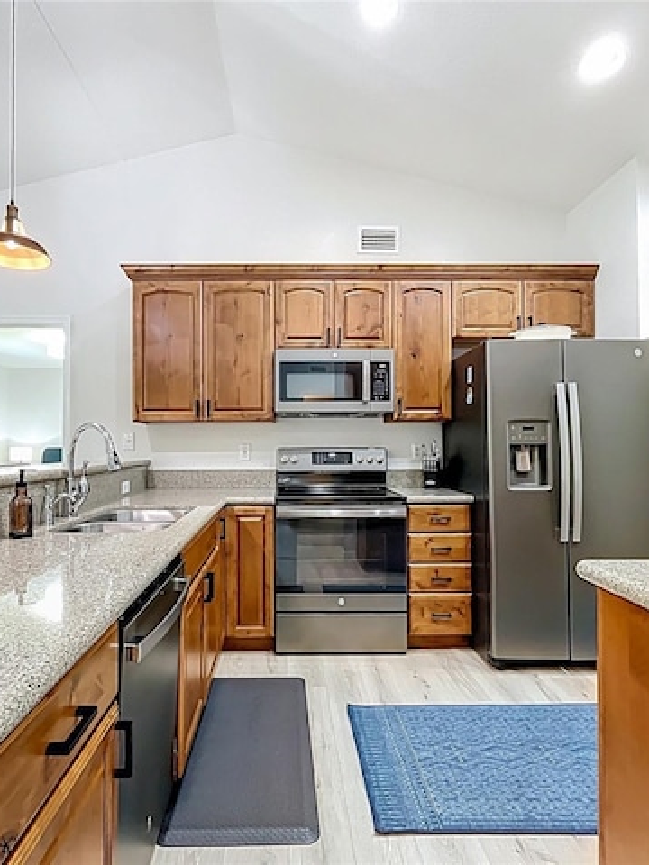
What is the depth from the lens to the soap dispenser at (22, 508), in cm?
185.4
